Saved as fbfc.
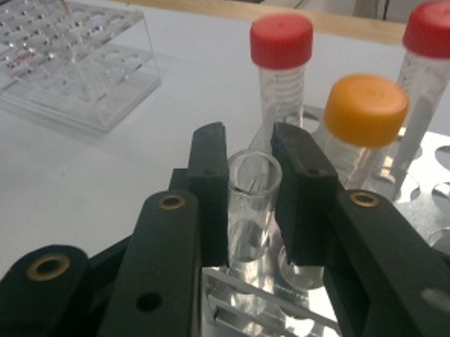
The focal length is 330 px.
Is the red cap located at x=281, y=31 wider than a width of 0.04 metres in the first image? no
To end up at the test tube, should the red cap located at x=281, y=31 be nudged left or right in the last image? right
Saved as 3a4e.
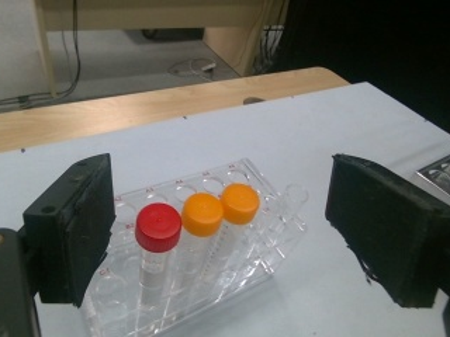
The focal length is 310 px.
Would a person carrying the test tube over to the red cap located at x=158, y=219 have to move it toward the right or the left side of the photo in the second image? left
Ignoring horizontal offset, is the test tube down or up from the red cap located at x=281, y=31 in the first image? down
